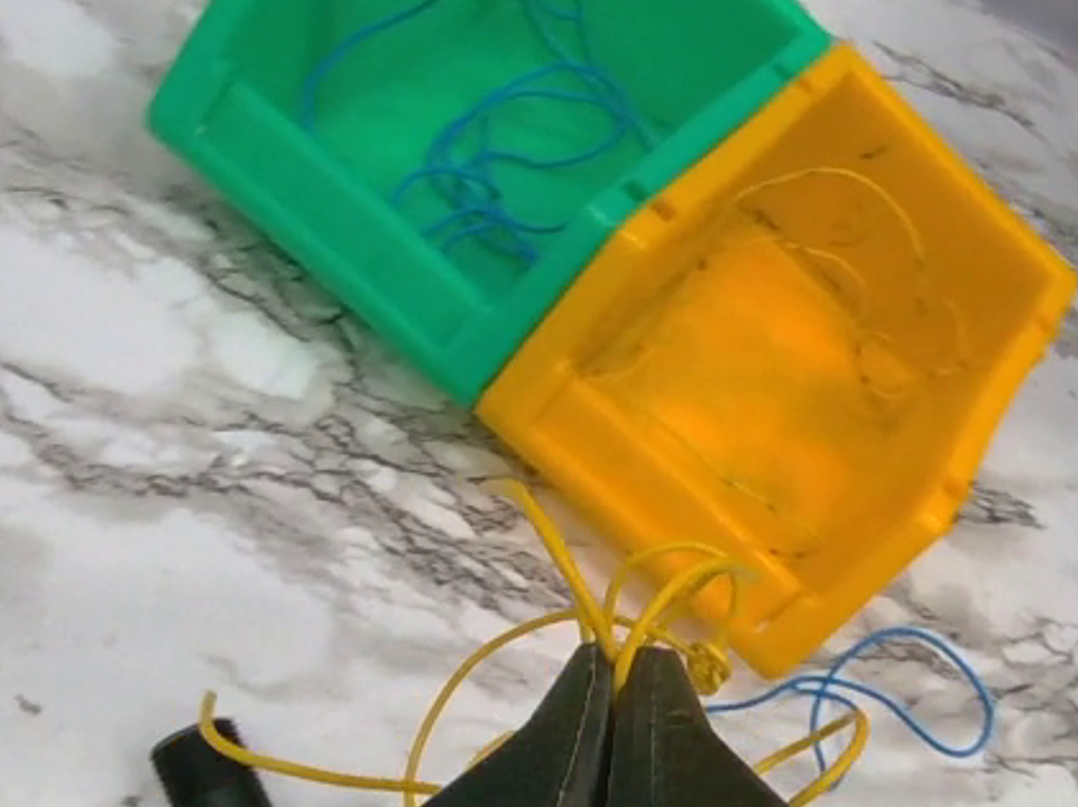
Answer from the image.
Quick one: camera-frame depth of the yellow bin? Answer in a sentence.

Relative to the camera, the yellow bin sits at a depth of 37.5 centimetres.

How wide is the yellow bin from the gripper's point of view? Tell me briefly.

Edge to edge, the yellow bin spans 12.0 centimetres.

